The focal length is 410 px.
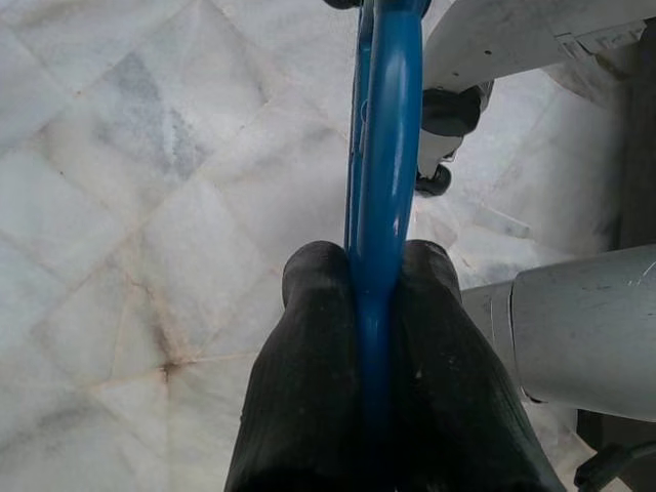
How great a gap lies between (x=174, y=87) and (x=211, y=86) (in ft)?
0.225

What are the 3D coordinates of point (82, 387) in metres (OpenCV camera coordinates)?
(-0.438, 0.258, 0.728)

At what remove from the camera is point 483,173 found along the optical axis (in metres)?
0.839

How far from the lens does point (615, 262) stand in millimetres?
220

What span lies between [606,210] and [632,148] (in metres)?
0.153

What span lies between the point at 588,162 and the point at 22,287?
114.5 centimetres

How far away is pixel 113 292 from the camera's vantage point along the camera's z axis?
2.430ft

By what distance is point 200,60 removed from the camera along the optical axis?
0.786 m

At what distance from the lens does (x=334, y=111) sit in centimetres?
80.3

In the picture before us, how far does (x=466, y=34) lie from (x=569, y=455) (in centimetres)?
87.8

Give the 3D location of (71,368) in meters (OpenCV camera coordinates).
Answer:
(-0.458, 0.223, 0.728)

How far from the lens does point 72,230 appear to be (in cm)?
74.2

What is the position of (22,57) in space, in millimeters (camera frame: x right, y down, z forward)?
(-564, -342, 756)

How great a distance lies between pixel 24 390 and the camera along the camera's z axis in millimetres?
720

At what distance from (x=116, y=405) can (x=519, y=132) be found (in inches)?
37.28

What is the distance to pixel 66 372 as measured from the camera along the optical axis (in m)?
0.727

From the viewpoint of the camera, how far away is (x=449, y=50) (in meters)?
0.357

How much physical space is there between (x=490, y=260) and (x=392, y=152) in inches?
32.12
